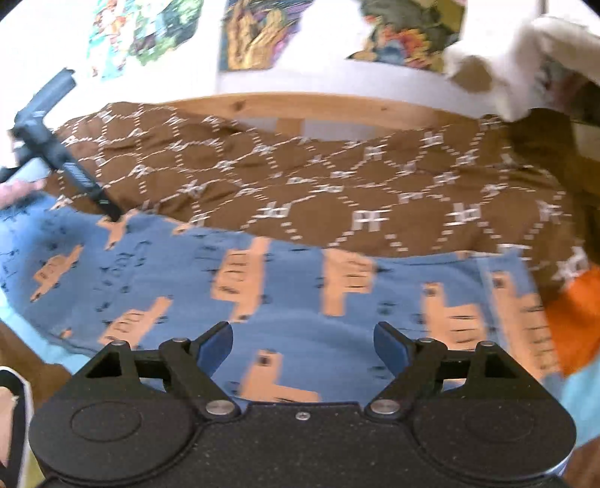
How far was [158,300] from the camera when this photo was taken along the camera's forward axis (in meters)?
0.229

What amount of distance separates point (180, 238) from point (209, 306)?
99mm

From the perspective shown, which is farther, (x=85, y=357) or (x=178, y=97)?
(x=178, y=97)

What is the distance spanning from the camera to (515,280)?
17.7 centimetres

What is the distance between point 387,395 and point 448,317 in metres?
0.154

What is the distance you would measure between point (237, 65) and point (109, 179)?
15.38 inches

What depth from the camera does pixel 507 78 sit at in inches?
7.22

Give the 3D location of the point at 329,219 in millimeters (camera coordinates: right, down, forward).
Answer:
(25, -39, 280)

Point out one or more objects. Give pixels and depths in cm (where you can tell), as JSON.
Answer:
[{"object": "brown bedspread", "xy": [300, 180]}, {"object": "white cloth", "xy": [525, 67]}, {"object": "pants", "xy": [300, 300], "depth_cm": 22.6}]

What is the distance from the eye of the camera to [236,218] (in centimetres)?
29.6

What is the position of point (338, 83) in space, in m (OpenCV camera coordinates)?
(0.070, -0.363, 0.501)

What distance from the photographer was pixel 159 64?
0.533 m

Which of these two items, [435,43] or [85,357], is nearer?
[85,357]

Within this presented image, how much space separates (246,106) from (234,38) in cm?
20.2

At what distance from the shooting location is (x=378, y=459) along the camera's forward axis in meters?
0.040

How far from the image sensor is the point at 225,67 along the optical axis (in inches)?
20.50

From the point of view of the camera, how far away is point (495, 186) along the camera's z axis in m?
0.249

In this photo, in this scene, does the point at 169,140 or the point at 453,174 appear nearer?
the point at 453,174
